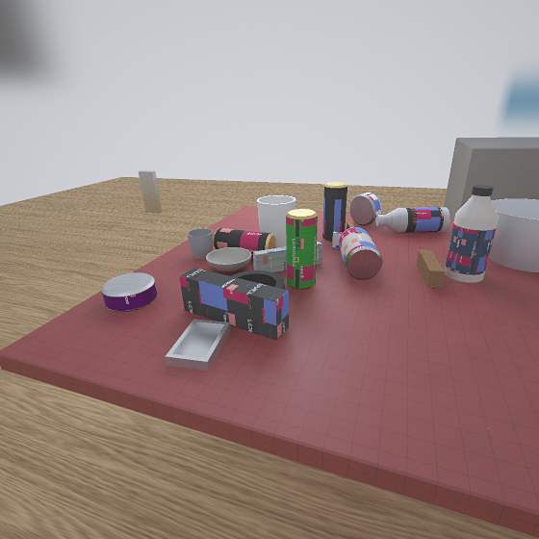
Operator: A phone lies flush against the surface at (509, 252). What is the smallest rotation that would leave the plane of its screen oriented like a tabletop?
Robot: 72 degrees.
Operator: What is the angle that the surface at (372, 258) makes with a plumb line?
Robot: 1 degree.
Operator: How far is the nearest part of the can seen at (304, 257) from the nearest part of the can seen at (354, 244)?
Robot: 6 cm.
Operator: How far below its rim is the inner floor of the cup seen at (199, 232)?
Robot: 5 cm.
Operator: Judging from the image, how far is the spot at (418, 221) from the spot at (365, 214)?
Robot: 14 cm.
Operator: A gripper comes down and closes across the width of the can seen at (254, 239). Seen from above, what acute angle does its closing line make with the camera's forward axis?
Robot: 22 degrees.
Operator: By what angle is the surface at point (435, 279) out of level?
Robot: 90 degrees.
